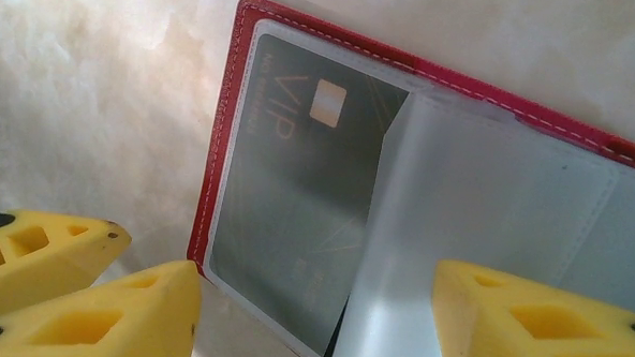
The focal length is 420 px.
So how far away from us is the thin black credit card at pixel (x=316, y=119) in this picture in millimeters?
It's roughly 113 millimeters from the lens.

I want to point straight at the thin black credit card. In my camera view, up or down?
Up, toward the thin black credit card.

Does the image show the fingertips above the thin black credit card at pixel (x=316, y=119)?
No.

